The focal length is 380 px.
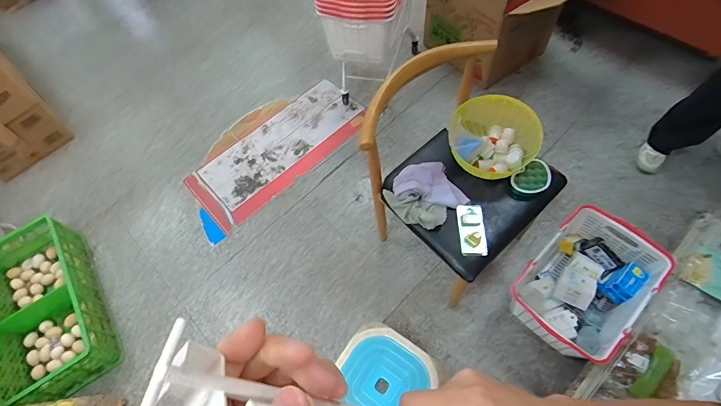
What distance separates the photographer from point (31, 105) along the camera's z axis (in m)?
1.68

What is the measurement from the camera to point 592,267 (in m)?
1.23

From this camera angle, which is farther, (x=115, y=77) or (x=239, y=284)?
(x=115, y=77)

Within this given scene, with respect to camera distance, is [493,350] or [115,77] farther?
[115,77]

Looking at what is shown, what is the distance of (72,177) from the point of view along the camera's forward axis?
5.707ft

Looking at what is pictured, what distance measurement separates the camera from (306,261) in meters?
1.50

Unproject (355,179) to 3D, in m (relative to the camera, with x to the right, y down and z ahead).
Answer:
(-0.023, -0.106, 1.723)

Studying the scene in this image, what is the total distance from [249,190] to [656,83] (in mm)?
1761

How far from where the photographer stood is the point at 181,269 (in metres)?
1.54

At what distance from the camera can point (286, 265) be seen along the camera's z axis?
1501 millimetres

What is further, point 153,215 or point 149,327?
point 153,215

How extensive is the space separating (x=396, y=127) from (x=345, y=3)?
0.59 metres

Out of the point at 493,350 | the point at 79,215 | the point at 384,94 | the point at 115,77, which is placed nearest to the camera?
the point at 384,94

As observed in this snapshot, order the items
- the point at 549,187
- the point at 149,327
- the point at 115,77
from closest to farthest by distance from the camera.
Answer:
the point at 549,187 → the point at 149,327 → the point at 115,77

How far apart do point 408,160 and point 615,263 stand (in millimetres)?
733

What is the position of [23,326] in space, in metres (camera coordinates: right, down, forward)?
(-1.218, 0.447, 1.391)

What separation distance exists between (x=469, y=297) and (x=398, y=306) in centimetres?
25.5

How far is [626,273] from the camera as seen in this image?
1183mm

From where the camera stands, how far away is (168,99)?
2.02 metres

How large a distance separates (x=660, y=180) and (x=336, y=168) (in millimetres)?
1267

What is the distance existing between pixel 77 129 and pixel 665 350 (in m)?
2.54

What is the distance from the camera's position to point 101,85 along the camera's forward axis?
202.6cm

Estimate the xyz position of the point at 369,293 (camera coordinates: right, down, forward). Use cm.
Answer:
(3.1, 33.0, 140.7)
